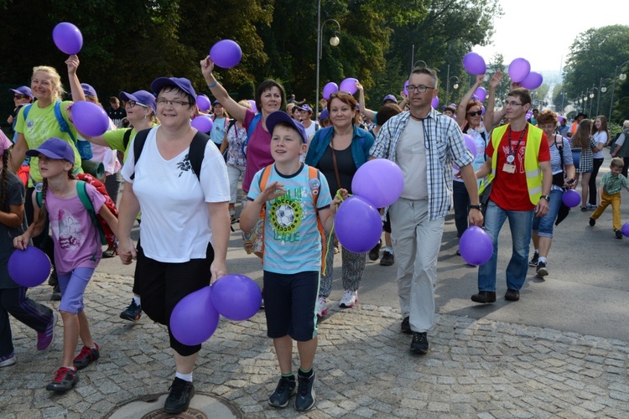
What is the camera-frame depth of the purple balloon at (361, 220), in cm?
347.5
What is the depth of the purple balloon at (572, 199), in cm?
780.9
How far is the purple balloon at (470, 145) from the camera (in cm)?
680.1
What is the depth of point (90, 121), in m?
4.816
